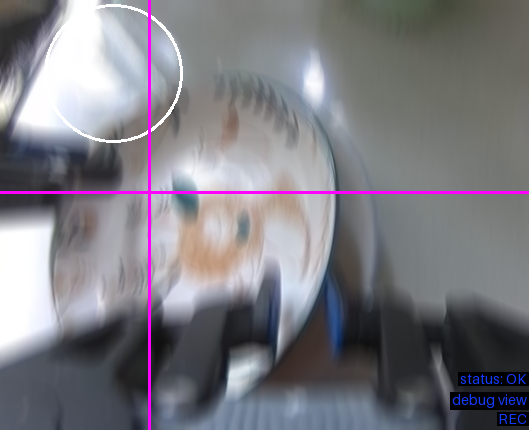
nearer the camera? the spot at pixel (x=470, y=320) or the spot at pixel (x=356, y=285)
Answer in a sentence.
The spot at pixel (x=470, y=320) is the nearer one.

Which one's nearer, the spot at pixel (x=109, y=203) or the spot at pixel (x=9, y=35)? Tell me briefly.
The spot at pixel (x=109, y=203), I think.

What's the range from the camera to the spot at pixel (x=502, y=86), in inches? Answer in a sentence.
It's about 9 inches away.

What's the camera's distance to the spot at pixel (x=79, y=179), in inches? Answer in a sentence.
I'd say 8 inches.

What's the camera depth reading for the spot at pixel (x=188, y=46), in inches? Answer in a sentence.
It's roughly 13 inches from the lens.

